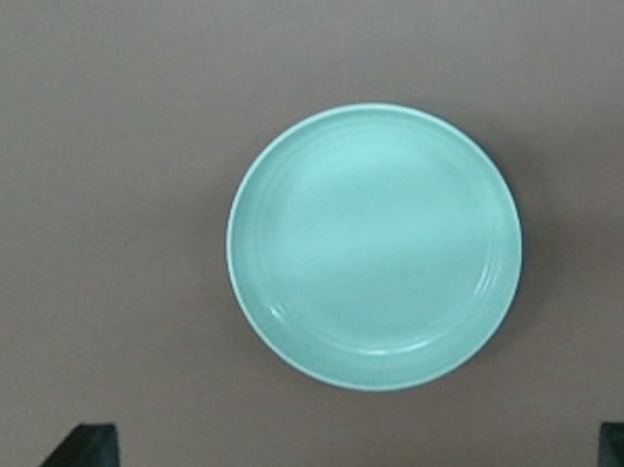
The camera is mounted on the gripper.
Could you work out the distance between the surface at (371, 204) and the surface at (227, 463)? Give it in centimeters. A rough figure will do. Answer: about 22 cm
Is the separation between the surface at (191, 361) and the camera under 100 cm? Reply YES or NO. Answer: YES
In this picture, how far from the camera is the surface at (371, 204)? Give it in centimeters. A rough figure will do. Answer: about 56 cm
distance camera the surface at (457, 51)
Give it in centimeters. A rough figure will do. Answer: about 53 cm
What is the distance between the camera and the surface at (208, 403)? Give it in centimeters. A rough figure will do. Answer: about 62 cm
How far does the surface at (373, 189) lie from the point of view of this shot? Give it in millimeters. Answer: about 559 mm
